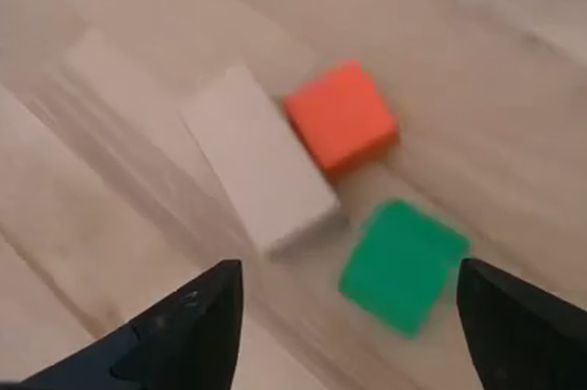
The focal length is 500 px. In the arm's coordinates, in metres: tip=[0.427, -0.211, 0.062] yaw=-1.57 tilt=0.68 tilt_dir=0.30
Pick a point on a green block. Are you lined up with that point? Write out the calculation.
Green block: pixel (411, 251)
Going straight down, the gripper lands at: (371, 307)
Gap right in the image ≈ 0.013 m
Gap up in the image ≈ 0.015 m
Image right, in the arm's axes = (cos(yaw), sin(yaw)) = (cos(-1.57), sin(-1.57)) = (0.001, -1.000)
Image up, in the arm's axes = (-sin(yaw), cos(yaw)) = (1.000, 0.001)
Move = gap right × image right + gap up × image up = 0.013 × (0.001, -1.000) + 0.015 × (1.000, 0.001) = (0.015, -0.013) m
New position = tip + move = (0.427, -0.211) + (0.015, -0.013) = (0.442, -0.224) m
Length of the move = √(0.015² + (-0.013)²) = 0.01985 m
Lined up (within 0.02 m)? 0.01985 < 0.02, so yes
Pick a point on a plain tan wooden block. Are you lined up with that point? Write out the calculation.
Plain tan wooden block: pixel (277, 189)
Going straight down, the gripper lands at: (371, 307)
Gap right in the image ≈ -0.025 m
Gap up in the image ≈ 0.034 m
Image right, in the arm's axes = (cos(yaw), sin(yaw)) = (cos(-1.57), sin(-1.57)) = (0.001, -1.000)
Image up, in the arm's axes = (-sin(yaw), cos(yaw)) = (1.000, 0.001)
Move = gap right × image right + gap up × image up = -0.025 × (0.001, -1.000) + 0.034 × (1.000, 0.001) = (0.034, 0.025) m
New position = tip + move = (0.427, -0.211) + (0.034, 0.025) = (0.461, -0.186) m
Length of the move = √(0.034² + 0.025²) = 0.042 m
Lined up (within 0.02 m)? 0.042 ≥ 0.02, so no
